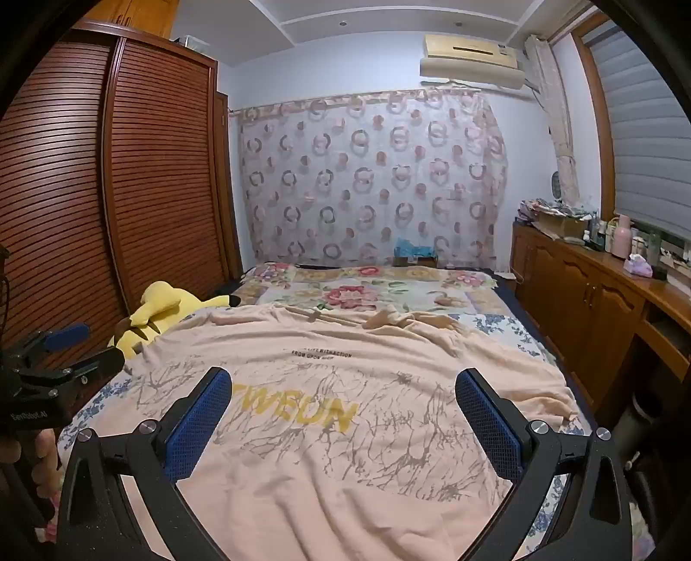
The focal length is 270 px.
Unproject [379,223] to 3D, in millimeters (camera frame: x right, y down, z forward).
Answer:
(289, -600, 2109)

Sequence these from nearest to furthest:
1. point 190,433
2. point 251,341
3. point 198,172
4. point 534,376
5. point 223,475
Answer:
point 190,433 → point 223,475 → point 534,376 → point 251,341 → point 198,172

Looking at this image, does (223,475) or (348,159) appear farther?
(348,159)

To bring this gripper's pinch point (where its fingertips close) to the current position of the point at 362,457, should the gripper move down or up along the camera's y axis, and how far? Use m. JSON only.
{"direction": "down", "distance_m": 0.110}

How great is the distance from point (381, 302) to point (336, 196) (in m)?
1.278

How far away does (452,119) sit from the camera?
165.0 cm

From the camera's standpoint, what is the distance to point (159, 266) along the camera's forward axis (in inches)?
38.50

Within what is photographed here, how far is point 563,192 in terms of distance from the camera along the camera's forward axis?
1390mm

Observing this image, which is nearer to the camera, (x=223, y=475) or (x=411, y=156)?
(x=223, y=475)

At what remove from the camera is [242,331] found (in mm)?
451

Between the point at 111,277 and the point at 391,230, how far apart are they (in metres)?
1.893

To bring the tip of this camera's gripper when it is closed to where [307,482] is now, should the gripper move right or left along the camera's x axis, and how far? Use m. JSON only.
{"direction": "left", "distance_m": 0.032}

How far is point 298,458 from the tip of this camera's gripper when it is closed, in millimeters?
157

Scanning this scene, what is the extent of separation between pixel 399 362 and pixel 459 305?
84.1cm

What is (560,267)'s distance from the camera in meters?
1.216

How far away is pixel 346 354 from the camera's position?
375mm

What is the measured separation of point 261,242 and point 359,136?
4.125ft

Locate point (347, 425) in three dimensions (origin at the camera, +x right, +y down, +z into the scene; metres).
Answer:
(0.005, 0.127, 0.258)

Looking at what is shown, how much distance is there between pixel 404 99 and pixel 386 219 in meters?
1.012

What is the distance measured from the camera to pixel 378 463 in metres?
0.219

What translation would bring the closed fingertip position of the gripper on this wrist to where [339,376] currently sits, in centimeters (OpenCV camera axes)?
(-0.5, 5.9, 20.5)

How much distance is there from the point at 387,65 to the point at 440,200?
3.997 feet

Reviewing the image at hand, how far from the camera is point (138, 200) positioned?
80.7 cm

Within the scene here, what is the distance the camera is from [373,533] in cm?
15.4

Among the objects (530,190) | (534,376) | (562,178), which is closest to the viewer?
(534,376)

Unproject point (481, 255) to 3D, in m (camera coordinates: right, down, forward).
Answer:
(1.100, -0.350, 1.971)

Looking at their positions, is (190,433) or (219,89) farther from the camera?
(219,89)
